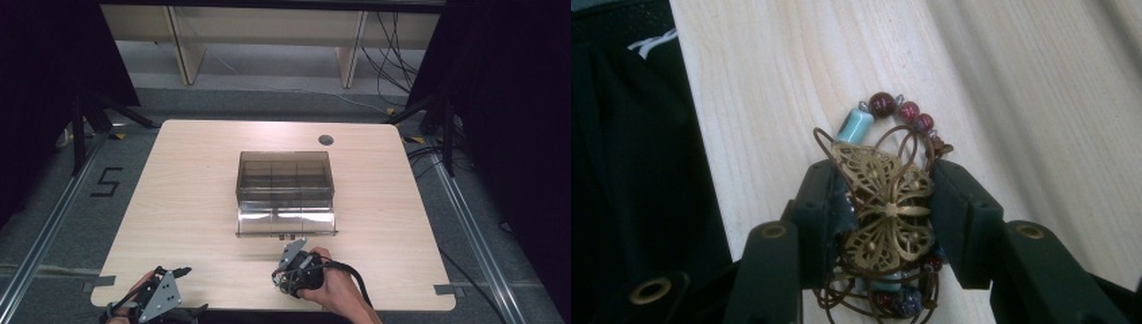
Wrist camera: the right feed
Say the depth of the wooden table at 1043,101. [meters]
Approximately 0.119 meters.

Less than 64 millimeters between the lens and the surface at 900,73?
no

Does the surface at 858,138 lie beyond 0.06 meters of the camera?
yes

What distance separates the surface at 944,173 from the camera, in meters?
It's roughly 0.084 meters from the lens.

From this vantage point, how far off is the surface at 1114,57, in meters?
Maybe 0.122 meters.

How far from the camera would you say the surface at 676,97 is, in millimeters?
It's roughly 206 millimeters from the lens.

